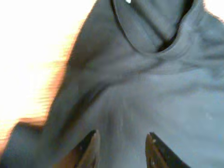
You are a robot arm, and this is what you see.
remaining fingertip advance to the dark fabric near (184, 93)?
0.087 metres
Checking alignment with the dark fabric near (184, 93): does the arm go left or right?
right
